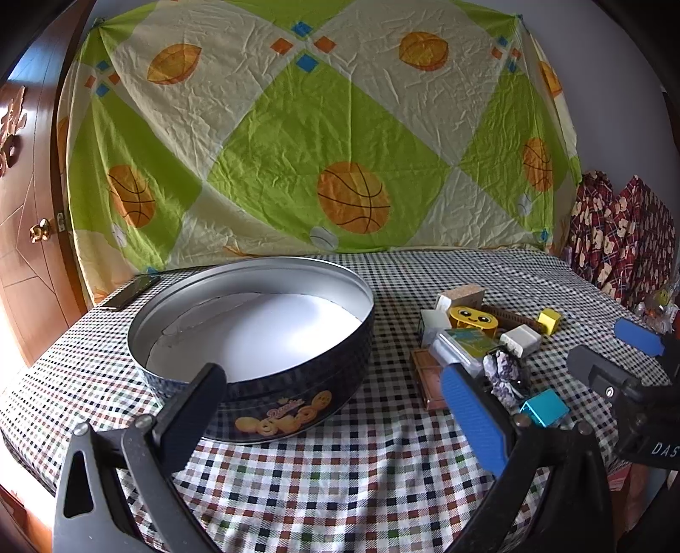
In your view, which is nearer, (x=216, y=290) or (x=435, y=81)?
(x=216, y=290)

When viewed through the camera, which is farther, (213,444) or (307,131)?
(307,131)

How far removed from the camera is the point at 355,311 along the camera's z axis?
318 millimetres

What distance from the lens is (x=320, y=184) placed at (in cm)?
49.5

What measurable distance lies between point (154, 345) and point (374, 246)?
0.479 m

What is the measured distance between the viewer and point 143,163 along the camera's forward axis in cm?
41.6

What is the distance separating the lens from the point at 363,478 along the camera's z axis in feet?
0.476

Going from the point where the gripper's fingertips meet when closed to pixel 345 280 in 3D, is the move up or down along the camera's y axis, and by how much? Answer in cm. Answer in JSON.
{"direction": "up", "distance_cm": 4.7}

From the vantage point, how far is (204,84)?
1.186ft

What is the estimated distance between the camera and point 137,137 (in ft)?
1.265

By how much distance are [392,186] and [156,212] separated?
0.530 metres

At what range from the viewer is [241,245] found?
553mm

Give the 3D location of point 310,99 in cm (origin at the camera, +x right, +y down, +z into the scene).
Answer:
(-4.4, -37.9, 41.3)

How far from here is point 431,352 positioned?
236 millimetres

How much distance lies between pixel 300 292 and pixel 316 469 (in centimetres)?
27.3

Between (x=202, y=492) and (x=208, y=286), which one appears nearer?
(x=202, y=492)

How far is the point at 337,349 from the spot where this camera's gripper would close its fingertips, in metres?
0.051

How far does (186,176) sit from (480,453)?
61.9cm

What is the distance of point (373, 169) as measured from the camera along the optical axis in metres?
0.491

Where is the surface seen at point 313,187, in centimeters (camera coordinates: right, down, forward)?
(-3.8, -20.8, 49.6)

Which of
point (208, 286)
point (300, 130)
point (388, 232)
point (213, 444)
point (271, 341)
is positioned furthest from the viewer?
point (388, 232)

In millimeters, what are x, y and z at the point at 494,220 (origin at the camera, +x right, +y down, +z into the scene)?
(418, -181, 559)

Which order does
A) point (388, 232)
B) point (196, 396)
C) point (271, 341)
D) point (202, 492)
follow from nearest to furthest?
point (196, 396)
point (202, 492)
point (271, 341)
point (388, 232)

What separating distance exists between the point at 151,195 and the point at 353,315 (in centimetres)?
51.5

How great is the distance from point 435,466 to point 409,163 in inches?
21.02

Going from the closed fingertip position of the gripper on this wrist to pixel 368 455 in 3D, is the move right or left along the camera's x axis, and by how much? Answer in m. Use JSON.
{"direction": "right", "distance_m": 0.027}

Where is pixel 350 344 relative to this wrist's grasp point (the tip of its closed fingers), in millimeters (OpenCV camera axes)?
(14, 6, 63)
